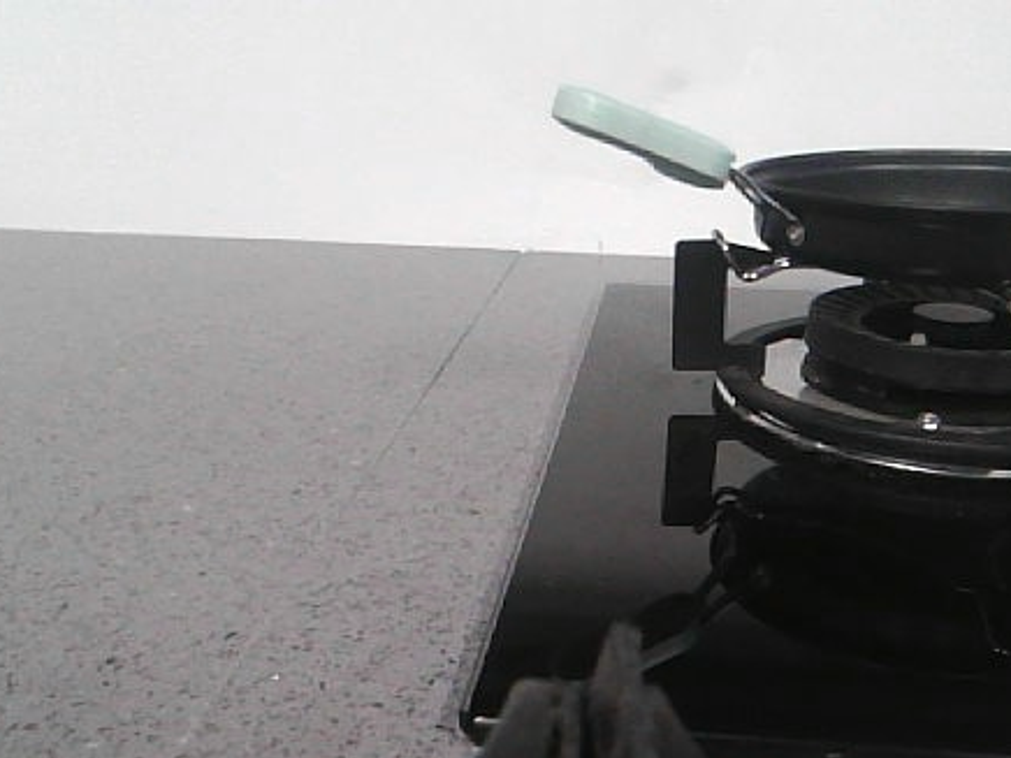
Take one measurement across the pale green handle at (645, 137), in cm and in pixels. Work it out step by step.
True size ≈ 6.2 cm
Endpoints: (554, 98), (729, 173)
Apparent size = √((729 - 554)² + (173 - 98)²) = 190 px
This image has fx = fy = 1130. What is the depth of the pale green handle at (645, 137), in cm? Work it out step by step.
Depth = focal length × true size / apparent size = 1130 × 6.2 / 190 = 36.9 cm
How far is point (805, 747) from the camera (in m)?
0.246
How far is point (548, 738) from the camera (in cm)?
9.9
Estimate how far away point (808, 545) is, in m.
0.334
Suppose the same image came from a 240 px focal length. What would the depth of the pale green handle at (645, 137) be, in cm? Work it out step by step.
Depth = focal length × true size / apparent size = 240 × 6.2 / 190 = 7.8 cm
